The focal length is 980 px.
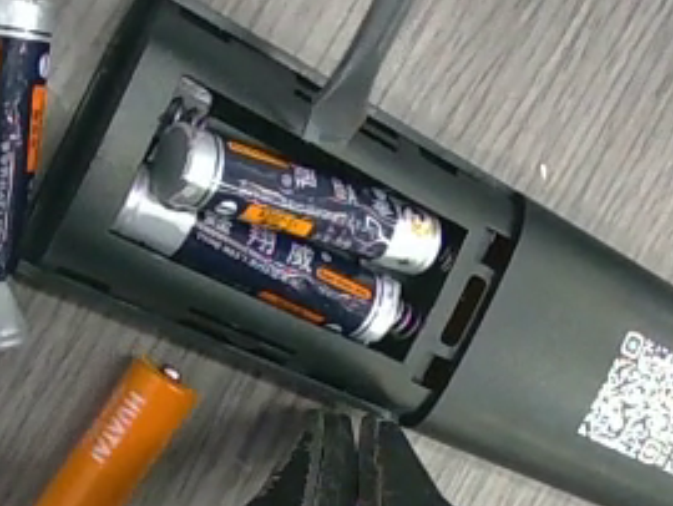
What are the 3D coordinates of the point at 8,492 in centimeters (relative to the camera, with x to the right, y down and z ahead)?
(-4.4, 3.3, 13.3)

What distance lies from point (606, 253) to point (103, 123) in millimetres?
80

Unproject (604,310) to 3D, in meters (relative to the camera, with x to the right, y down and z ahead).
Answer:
(0.042, 0.009, 0.151)

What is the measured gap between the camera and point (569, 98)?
15.8 cm

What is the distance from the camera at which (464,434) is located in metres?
0.15

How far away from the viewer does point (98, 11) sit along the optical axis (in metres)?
0.12

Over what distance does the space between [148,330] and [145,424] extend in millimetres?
13

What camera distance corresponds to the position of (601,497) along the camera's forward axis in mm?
164

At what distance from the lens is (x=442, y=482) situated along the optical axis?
0.536 feet

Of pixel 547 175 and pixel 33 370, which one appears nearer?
pixel 33 370

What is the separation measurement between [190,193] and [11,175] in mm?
21

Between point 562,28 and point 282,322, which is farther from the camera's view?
point 562,28

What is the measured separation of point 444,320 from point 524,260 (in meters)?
0.01

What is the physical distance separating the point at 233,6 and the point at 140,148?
2.5cm

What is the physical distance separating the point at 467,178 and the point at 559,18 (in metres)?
0.03

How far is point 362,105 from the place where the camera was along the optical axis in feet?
0.39

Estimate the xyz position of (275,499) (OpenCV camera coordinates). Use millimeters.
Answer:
(-7, 27, 104)

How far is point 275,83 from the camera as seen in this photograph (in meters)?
0.13

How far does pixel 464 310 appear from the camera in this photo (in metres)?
0.14

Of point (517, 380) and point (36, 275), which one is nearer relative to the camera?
point (36, 275)

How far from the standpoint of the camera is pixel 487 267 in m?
0.14
